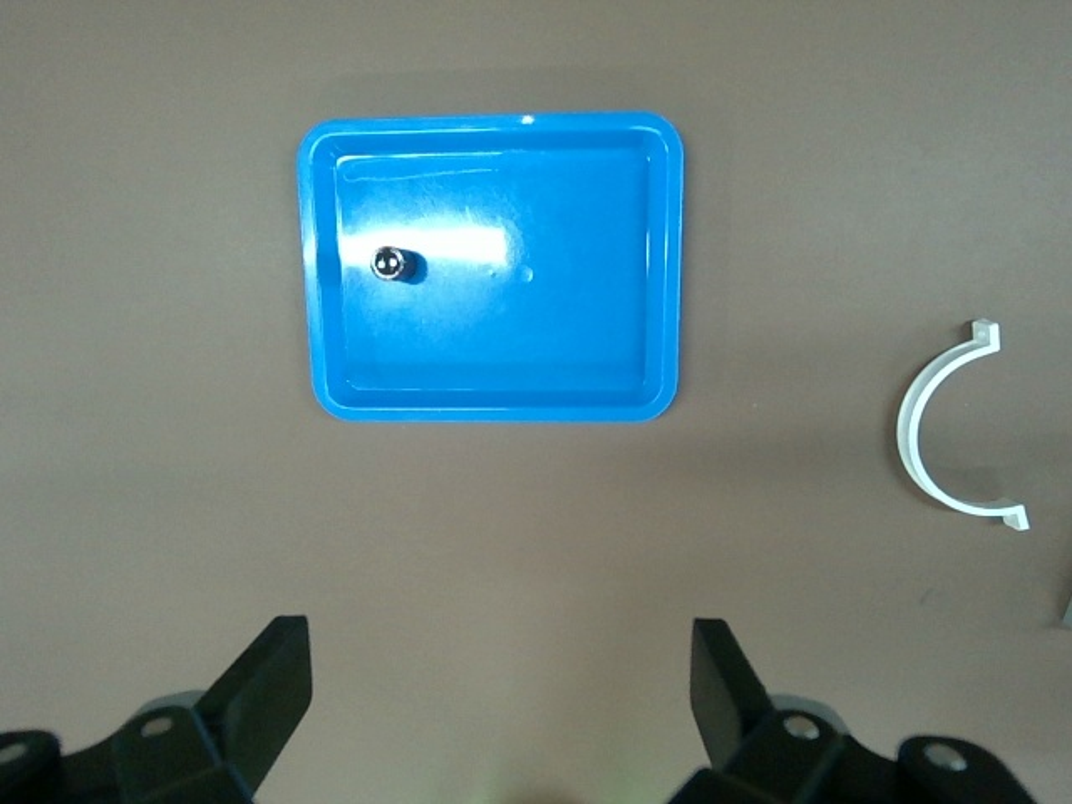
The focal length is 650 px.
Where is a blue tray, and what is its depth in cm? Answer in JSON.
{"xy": [533, 225], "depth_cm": 58.7}
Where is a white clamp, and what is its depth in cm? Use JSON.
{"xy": [984, 342], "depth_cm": 56.7}
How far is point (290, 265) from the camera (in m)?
0.607
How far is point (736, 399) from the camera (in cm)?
60.7
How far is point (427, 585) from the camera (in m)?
0.660
